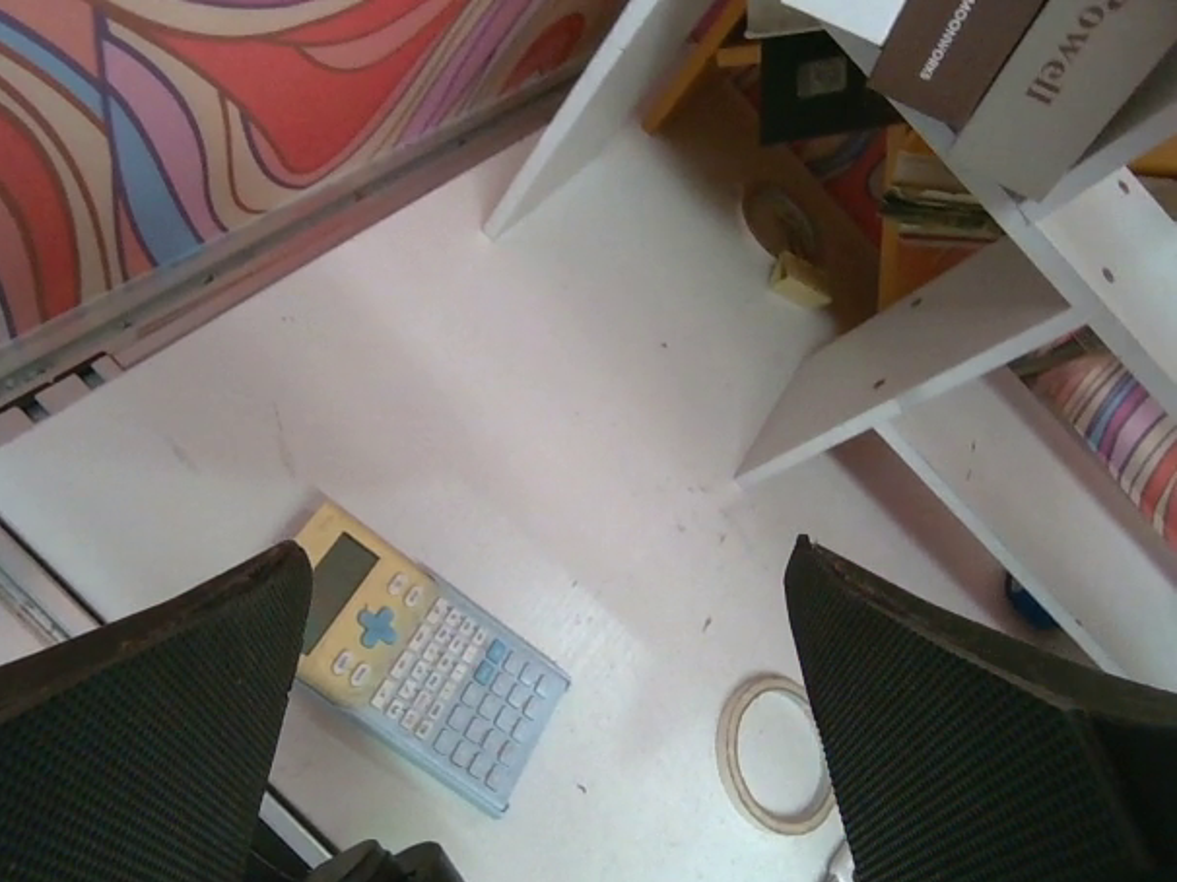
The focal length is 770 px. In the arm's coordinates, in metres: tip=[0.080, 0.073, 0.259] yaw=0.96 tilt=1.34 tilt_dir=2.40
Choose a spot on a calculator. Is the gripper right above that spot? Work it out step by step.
Calculator: at (397, 649)
Going straight down, the gripper lands at: (288, 705)
Gap right in the image ≈ 0.044 m
Gap up in the image ≈ 0.027 m
Image right, in the arm's axes = (cos(yaw), sin(yaw)) = (cos(0.96), sin(0.96)) = (0.574, 0.819)
Image up, in the arm's axes = (-sin(yaw), cos(yaw)) = (-0.819, 0.574)
Move = gap right × image right + gap up × image up = 0.044 × (0.574, 0.819) + 0.027 × (-0.819, 0.574) = (0.003, 0.052) m
New position = tip + move = (0.080, 0.073) + (0.003, 0.052) = (0.083, 0.125) m
Distance to move = √(0.003² + 0.052²) = 0.052 m
Lined up (within 0.02 m)? 0.052 ≥ 0.02, so no
